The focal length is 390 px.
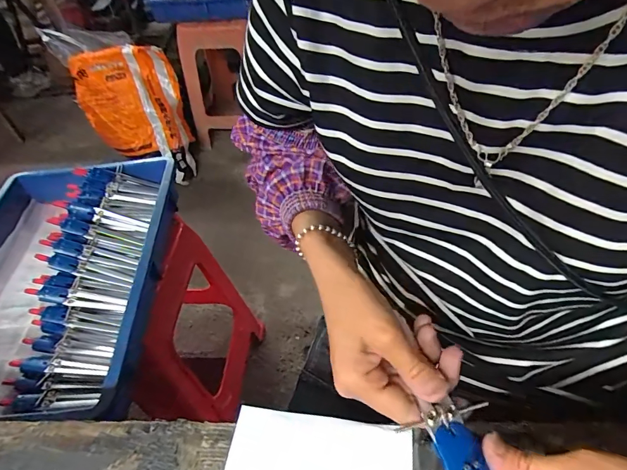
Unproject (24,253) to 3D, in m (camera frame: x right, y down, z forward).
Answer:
(-0.467, 0.029, 0.632)

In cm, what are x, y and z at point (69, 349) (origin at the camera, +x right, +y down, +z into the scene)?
(-31.4, 14.7, 50.4)

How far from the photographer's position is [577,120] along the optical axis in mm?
191

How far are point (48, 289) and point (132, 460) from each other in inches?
12.97

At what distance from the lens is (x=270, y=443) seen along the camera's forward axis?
28.9cm

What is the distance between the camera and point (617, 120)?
0.596ft

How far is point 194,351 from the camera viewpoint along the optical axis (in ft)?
3.355

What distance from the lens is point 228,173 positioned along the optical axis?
160.9cm

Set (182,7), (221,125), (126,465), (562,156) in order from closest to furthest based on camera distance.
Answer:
(562,156) → (126,465) → (182,7) → (221,125)

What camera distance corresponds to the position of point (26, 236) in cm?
63.3

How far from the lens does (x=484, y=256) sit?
273 millimetres

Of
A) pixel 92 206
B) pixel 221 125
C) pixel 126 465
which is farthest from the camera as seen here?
pixel 221 125

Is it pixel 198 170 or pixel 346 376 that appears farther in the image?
pixel 198 170

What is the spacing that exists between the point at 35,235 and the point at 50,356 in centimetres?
25.3

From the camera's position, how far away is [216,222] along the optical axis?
1498 mm

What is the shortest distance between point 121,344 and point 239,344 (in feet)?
1.467

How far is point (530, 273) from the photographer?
25.0 centimetres

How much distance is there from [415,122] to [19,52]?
2.521 m

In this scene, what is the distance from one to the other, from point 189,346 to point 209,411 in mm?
338

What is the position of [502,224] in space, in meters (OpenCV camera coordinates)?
(0.120, -0.007, 0.249)

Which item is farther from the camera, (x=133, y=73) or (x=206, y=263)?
(x=133, y=73)

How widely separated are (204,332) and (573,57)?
1.036 meters

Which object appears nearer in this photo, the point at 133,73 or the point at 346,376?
the point at 346,376
